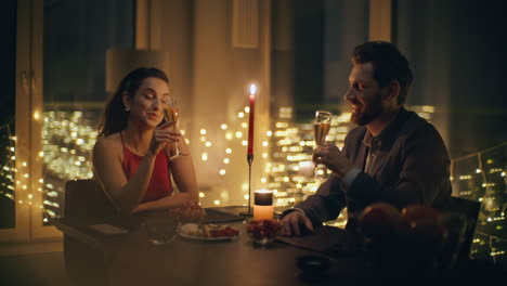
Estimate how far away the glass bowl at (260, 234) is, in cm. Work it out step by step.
Opposite edges: (245, 228), (280, 228)
Real size ≈ 9.8 cm
Size in pixels = 280 − 245 = 35 px
Focal length ≈ 560 px
Distance from the camera = focal length × real size ÷ size in pixels = 560 × 9.8 ÷ 35 = 156.8 cm
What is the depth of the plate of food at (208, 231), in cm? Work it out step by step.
Opposite edges: (177, 230), (239, 233)
Real size ≈ 18.0 cm
Size in pixels = √((239 − 177)² + (233 − 230)²) = 62 px
Distance from the camera = focal length × real size ÷ size in pixels = 560 × 18.0 ÷ 62 = 162.6 cm
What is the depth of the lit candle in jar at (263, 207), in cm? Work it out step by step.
Opposite edges: (262, 189), (262, 220)
Real size ≈ 10.0 cm
Size in pixels = 220 − 189 = 31 px
Distance from the camera = focal length × real size ÷ size in pixels = 560 × 10.0 ÷ 31 = 180.6 cm
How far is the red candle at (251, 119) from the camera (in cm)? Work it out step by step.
Opposite edges: (253, 83), (250, 155)
Real size ≈ 25.3 cm
Size in pixels = √((253 − 250)² + (155 − 83)²) = 72 px
Distance from the camera = focal length × real size ÷ size in pixels = 560 × 25.3 ÷ 72 = 196.8 cm
